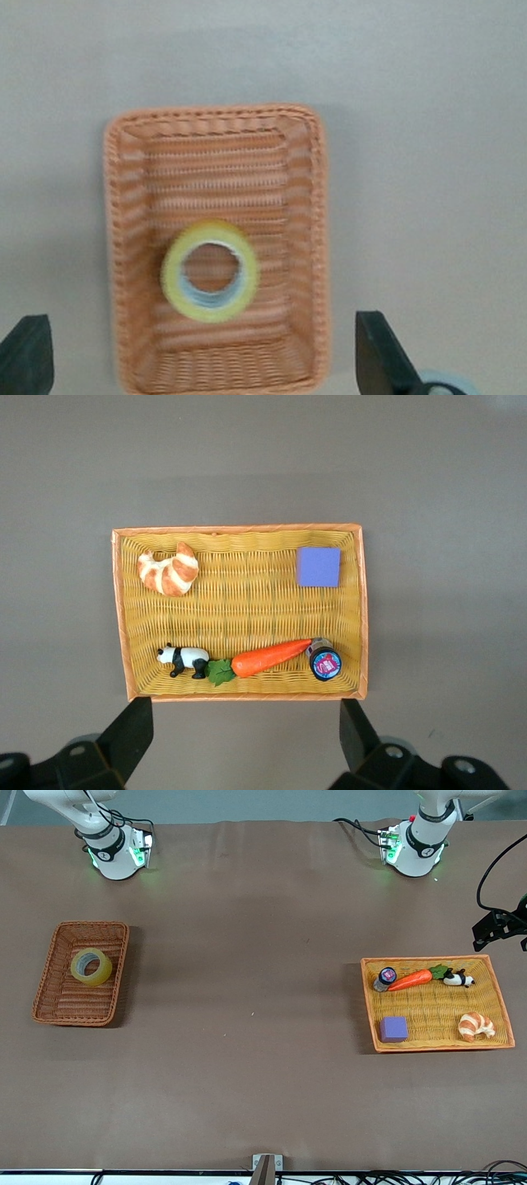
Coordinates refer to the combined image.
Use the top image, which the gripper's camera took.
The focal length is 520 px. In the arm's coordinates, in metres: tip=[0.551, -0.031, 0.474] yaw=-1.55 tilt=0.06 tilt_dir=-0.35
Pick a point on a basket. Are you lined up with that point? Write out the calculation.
Basket: pixel (118, 254)
Where the gripper would land: (217, 158)
Offset right in the image ≈ -0.115 m
Offset up in the image ≈ -0.102 m
Image right, in the arm's axes = (cos(yaw), sin(yaw)) = (cos(-1.55), sin(-1.55)) = (0.021, -1.000)
Image up, in the arm's axes = (-sin(yaw), cos(yaw)) = (1.000, 0.021)
Move = offset right × image right + offset up × image up = -0.115 × (0.021, -1.000) + (-0.102) × (1.000, 0.021) = (-0.104, 0.113) m
Goal = tip + move = (0.551, -0.031) + (-0.104, 0.113) = (0.447, 0.082) m
Length of the move = √((-0.104)² + 0.113²) = 0.154 m
Lined up (within 0.02 m)? 0.154 ≥ 0.02, so no
